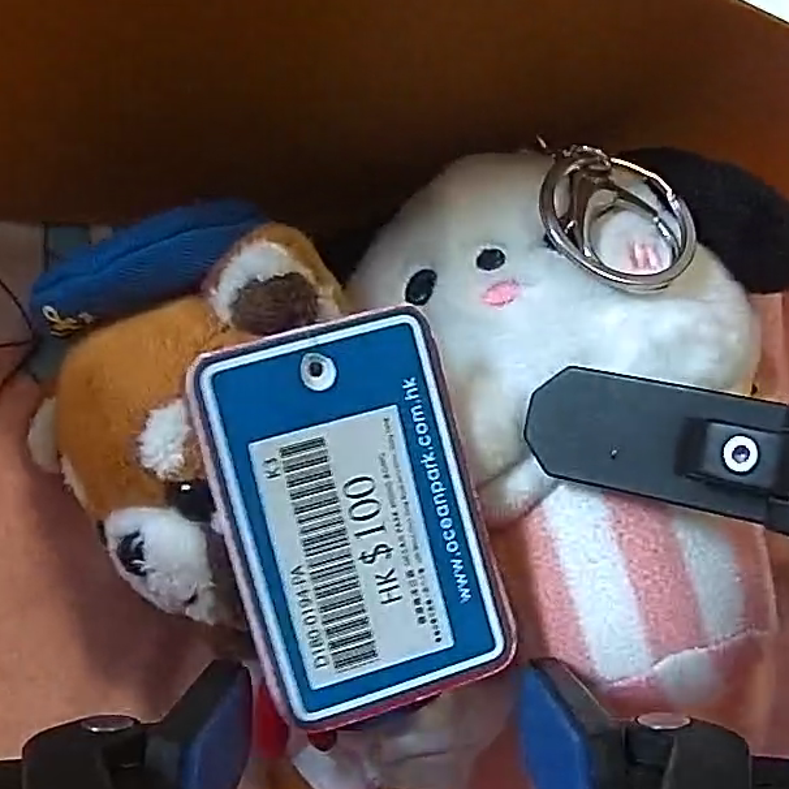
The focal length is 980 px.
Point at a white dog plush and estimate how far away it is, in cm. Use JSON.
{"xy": [598, 323], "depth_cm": 16.7}
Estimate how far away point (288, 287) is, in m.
0.164
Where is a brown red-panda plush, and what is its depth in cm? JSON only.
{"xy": [158, 414], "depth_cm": 15.5}
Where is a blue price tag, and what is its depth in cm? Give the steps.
Location: (352, 505)
Endpoints: (297, 331), (404, 710)
Span in the image = √((404 - 297)² + (710 - 331)²) = 394 px
Real span ≈ 6.1 cm
Distance = focal length × real span / span in the image = 980 × 6.1 / 394 = 15.2 cm
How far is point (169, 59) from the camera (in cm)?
15.5
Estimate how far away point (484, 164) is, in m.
0.187
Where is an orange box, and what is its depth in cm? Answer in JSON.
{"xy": [80, 12], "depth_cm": 13.7}
